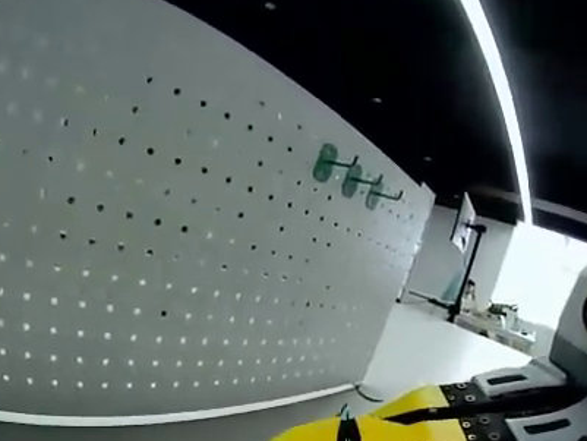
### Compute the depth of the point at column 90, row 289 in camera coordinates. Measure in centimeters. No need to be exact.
approx. 21 centimeters

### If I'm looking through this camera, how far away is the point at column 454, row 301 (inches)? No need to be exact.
approx. 77 inches

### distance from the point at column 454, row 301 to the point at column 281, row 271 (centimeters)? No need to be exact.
approx. 207 centimeters

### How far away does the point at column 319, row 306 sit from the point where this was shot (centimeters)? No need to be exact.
approx. 39 centimeters

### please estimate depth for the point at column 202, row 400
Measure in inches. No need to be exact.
approx. 12 inches

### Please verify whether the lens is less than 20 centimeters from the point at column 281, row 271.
nope

